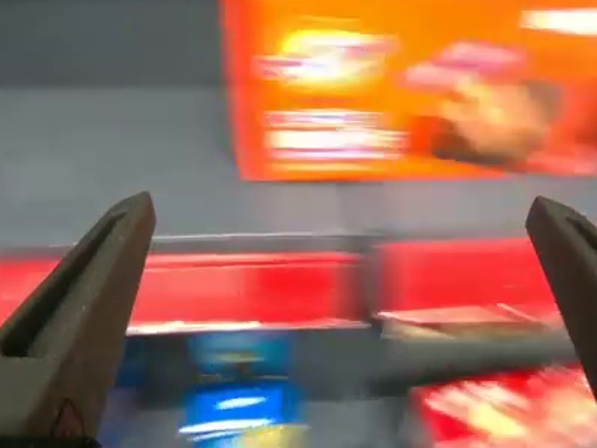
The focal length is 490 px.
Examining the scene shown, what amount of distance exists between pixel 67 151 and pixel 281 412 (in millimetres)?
334

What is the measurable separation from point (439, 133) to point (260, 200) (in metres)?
0.099

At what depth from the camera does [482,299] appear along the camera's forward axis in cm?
25.0

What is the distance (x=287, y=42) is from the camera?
0.213 m

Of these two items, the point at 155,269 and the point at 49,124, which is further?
the point at 49,124

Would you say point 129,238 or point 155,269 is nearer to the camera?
point 129,238

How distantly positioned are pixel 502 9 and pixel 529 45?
0.076 ft

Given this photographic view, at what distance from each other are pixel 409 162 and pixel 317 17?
0.092m

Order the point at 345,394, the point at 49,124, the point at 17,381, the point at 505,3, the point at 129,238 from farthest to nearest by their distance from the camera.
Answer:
the point at 345,394 > the point at 49,124 > the point at 505,3 > the point at 129,238 > the point at 17,381

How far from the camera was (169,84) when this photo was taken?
33.7cm

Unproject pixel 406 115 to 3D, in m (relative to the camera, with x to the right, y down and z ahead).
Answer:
(0.053, -0.053, 0.240)

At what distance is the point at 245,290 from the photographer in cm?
24.5

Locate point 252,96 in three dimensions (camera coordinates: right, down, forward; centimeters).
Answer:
(-2.1, -6.0, 23.0)

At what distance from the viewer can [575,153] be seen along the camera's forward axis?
25.9 cm

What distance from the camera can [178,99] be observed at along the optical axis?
0.325 metres

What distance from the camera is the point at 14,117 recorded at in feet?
1.031

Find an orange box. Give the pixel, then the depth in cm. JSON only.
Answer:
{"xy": [433, 60], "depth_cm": 22.0}

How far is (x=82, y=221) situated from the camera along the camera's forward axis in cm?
25.1
